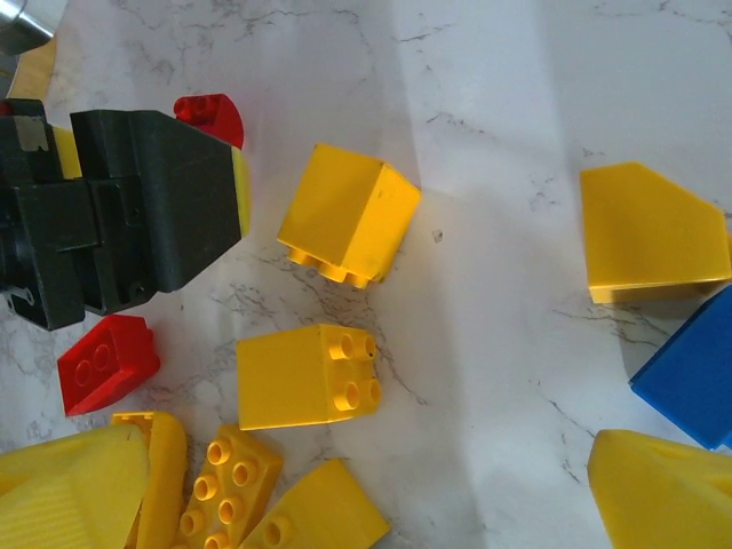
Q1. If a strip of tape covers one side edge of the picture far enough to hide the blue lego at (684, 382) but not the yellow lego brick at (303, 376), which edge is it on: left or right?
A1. right

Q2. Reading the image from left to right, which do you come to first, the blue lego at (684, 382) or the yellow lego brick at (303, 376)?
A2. the yellow lego brick

